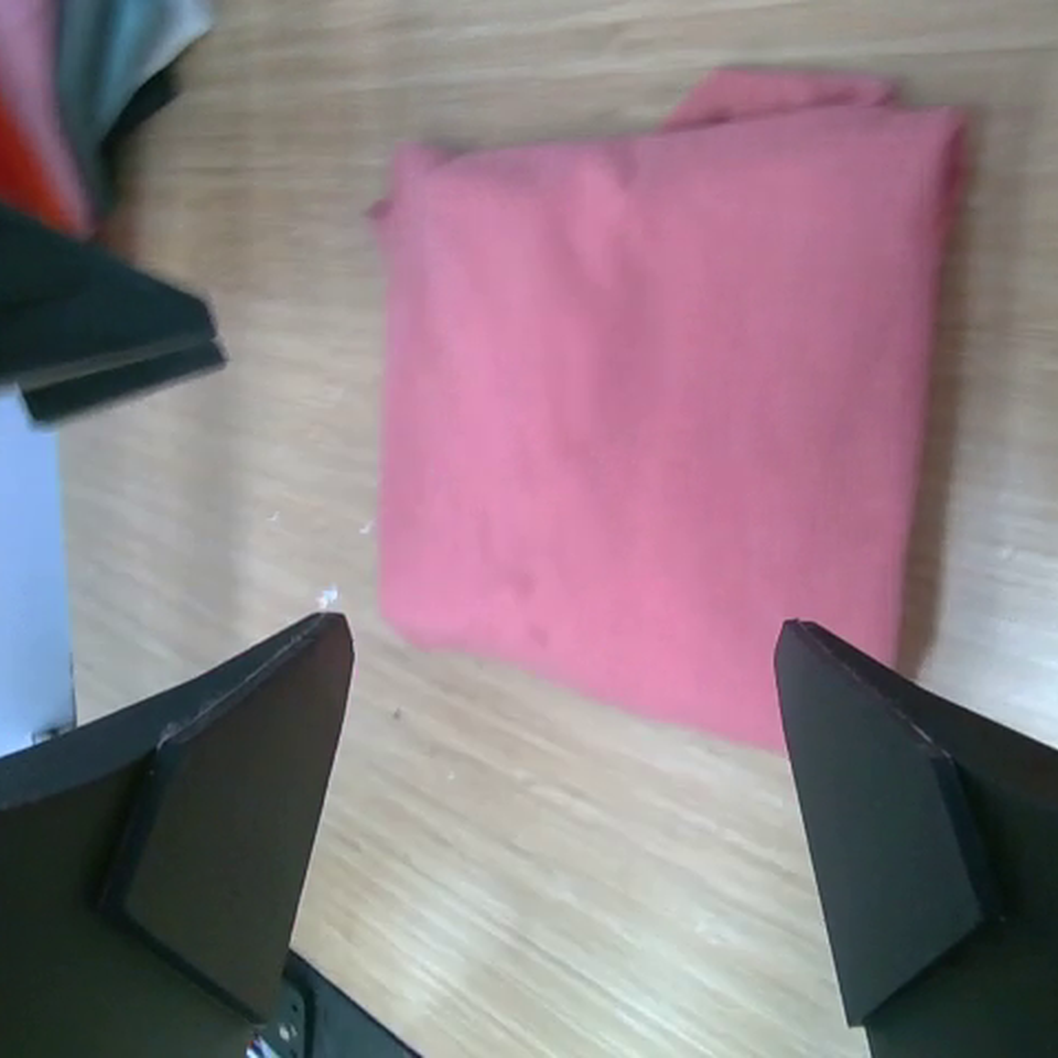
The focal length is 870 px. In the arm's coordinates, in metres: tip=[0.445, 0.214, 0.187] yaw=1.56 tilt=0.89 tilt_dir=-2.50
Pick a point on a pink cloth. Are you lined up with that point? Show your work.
Pink cloth: pixel (655, 373)
Going straight down, the gripper lands at: (848, 511)
Offset right in the picture ≈ -0.066 m
Offset up in the picture ≈ 0.039 m
Picture right, in the arm's axes = (cos(yaw), sin(yaw)) = (cos(1.56), sin(1.56)) = (0.011, 1.000)
Picture up, in the arm's axes = (-sin(yaw), cos(yaw)) = (-1.000, 0.011)
Move = offset right × picture right + offset up × picture up = -0.066 × (0.011, 1.000) + 0.039 × (-1.000, 0.011) = (-0.040, -0.066) m
Target = tip + move = (0.445, 0.214) + (-0.040, -0.066) = (0.405, 0.148) m
Distance to move = √((-0.040)² + (-0.066)²) = 0.077 m
Lined up (within 0.02 m)? 0.077 ≥ 0.02, so no
